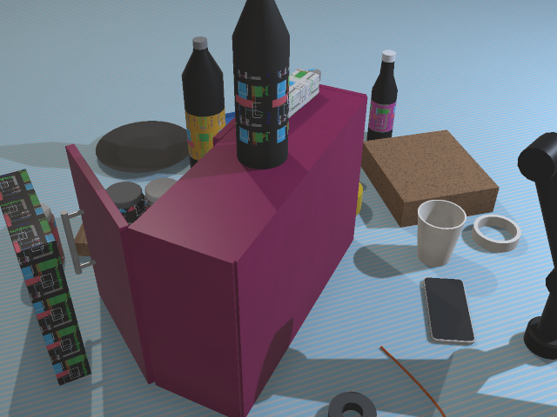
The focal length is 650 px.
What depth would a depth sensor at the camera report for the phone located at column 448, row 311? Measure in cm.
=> 114
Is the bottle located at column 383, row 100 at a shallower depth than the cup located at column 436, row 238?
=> No
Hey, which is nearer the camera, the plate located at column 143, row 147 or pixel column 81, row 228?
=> pixel column 81, row 228
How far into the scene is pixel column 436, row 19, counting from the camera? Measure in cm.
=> 223
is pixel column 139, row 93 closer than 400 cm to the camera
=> Yes
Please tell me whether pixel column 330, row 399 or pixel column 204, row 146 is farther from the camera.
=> pixel column 204, row 146
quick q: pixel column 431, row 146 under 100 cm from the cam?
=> No
